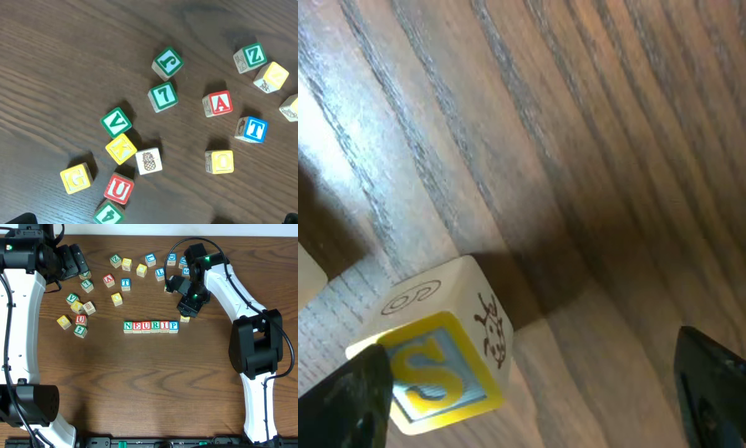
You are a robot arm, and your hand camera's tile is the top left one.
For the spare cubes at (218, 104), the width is 38 mm.
